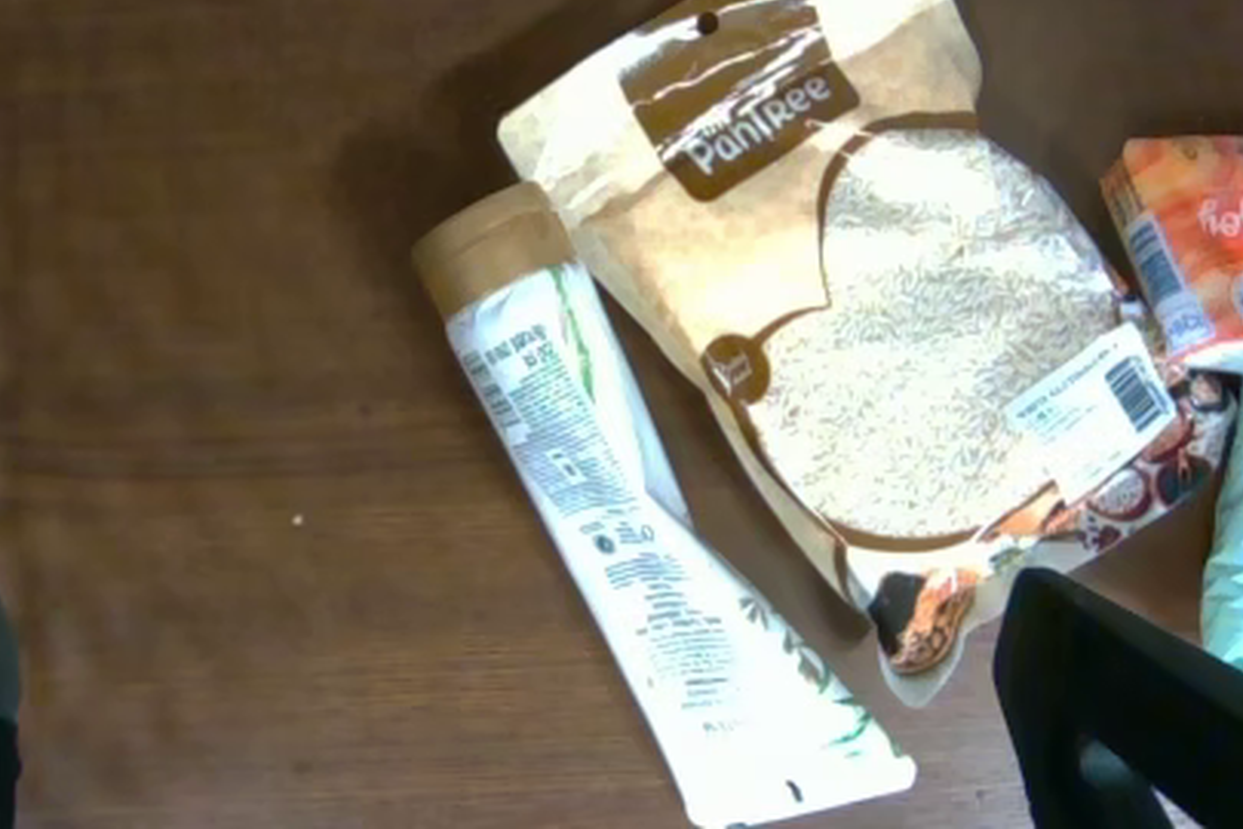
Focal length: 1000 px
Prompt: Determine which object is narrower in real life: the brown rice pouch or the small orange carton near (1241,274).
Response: small orange carton

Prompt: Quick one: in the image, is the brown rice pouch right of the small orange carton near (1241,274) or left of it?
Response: left

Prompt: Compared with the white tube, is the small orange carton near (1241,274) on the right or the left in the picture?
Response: right

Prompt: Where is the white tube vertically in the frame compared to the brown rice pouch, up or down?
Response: down

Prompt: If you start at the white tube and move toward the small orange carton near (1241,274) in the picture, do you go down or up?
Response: up

